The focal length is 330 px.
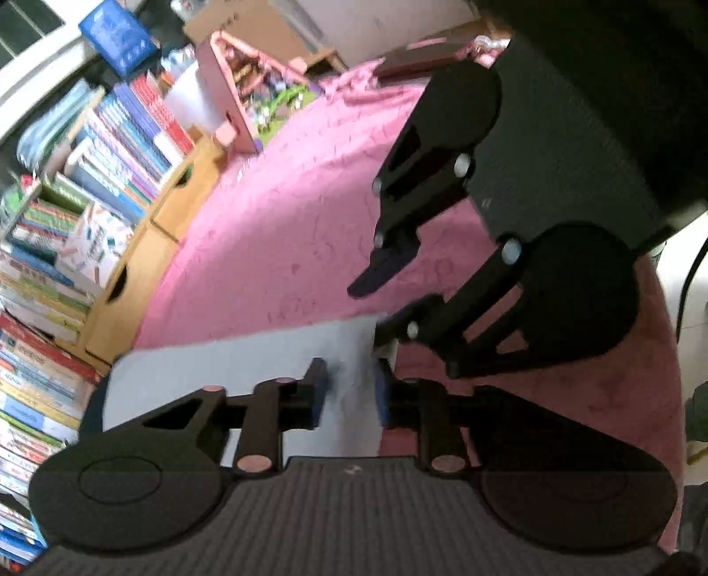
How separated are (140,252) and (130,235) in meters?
0.033

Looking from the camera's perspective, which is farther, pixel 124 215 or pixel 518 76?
pixel 124 215

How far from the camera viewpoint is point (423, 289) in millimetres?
167

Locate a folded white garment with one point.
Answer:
(248, 367)

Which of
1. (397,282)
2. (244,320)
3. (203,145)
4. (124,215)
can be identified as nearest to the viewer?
(397,282)

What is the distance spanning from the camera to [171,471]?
0.050m

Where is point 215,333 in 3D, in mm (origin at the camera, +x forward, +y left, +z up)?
(266, 117, -40)

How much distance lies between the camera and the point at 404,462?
0.061 m

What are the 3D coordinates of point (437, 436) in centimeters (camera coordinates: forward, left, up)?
(6.9, -1.9, -3.4)

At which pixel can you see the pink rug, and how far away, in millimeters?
(288,231), 288 millimeters

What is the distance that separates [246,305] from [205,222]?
0.273 m

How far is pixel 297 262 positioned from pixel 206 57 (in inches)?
17.35

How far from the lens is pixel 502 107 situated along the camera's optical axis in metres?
0.076

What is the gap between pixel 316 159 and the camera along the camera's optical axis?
34.9 centimetres

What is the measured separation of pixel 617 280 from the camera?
5.7cm

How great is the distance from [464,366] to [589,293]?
1.79 inches

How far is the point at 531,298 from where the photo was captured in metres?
0.075

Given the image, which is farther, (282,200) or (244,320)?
(282,200)

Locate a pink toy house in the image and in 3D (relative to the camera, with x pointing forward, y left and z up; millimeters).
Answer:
[234,97], at (445, 189, 298)

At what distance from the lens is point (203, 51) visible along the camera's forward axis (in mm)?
409
